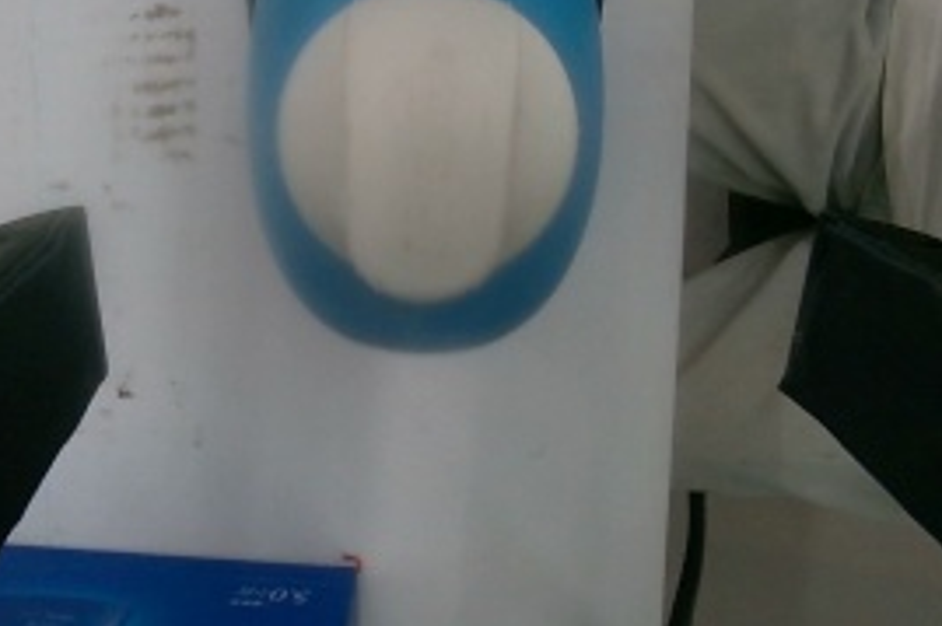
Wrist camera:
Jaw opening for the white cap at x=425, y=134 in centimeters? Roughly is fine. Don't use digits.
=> Three centimetres
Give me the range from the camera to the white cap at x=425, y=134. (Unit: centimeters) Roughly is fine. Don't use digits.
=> Seven centimetres
